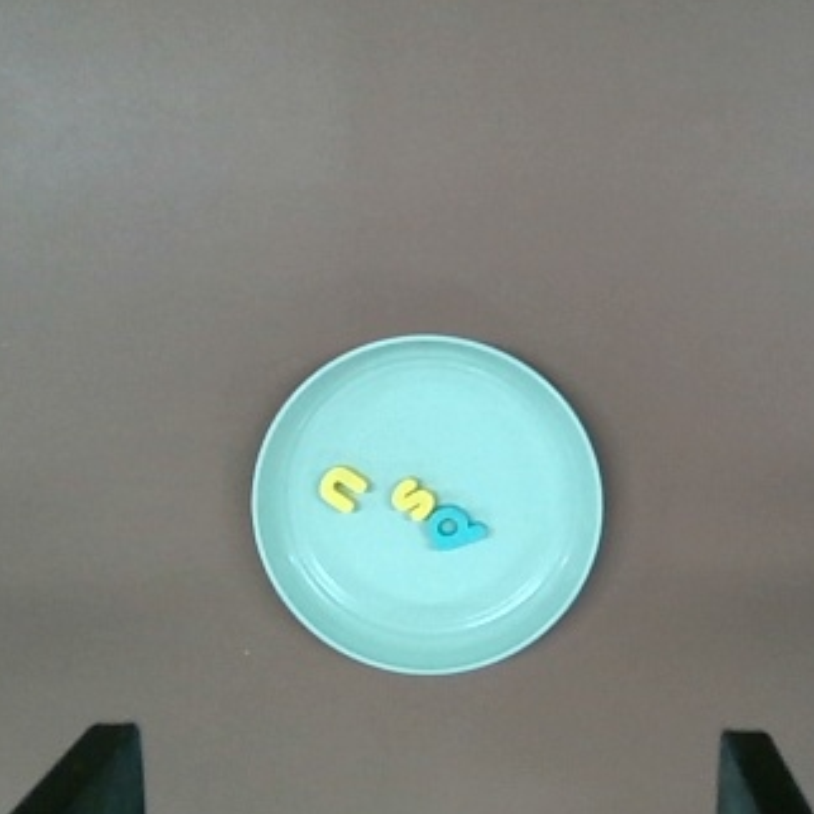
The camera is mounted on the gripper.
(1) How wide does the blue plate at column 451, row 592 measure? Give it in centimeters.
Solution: 19.8 centimeters
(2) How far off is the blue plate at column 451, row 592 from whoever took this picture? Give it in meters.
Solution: 0.583 meters
